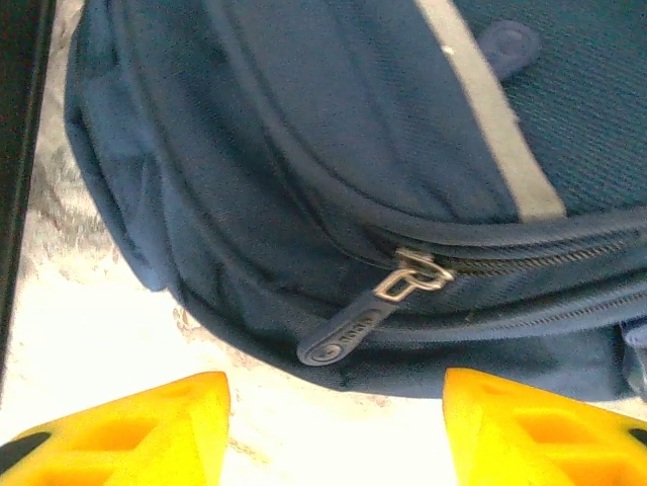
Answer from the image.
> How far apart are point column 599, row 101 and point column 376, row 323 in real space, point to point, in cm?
7.6
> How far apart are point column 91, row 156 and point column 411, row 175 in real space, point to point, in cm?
17.8
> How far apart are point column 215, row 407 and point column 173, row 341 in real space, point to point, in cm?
18.9
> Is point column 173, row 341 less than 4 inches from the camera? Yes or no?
No
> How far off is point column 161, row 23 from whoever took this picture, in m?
0.127
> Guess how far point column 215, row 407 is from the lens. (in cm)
8.4
